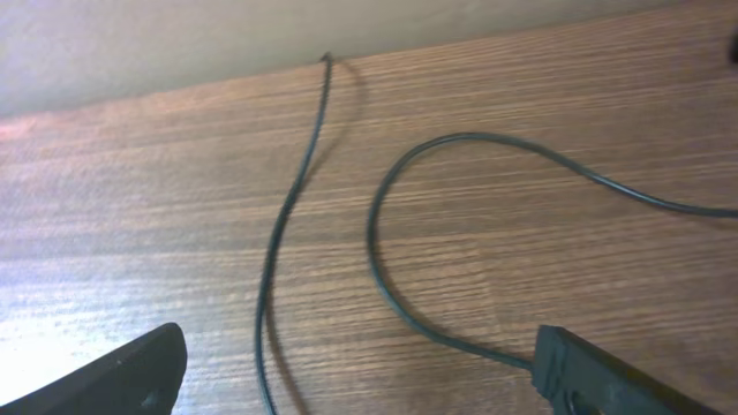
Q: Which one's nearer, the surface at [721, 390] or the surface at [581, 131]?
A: Comparing how far the surface at [721, 390] and the surface at [581, 131] are from the camera, the nearer is the surface at [721, 390].
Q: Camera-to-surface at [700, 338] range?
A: Seen from the camera, the surface at [700, 338] lies at a depth of 15.3cm.
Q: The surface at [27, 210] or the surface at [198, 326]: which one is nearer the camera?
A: In this photo, of the surface at [27, 210] and the surface at [198, 326], the one closer to the camera is the surface at [198, 326].
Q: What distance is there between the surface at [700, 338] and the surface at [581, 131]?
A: distance from the surface at [700, 338] to the surface at [581, 131] is roughly 11.0cm
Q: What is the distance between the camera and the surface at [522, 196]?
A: From where the picture was taken, the surface at [522, 196] is about 18.9cm away.
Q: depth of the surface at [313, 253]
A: Measured from the camera, the surface at [313, 253] is 18.4cm away.
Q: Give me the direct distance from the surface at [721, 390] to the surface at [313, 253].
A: Measured in 3D, the distance from the surface at [721, 390] to the surface at [313, 253] is 17.5cm.
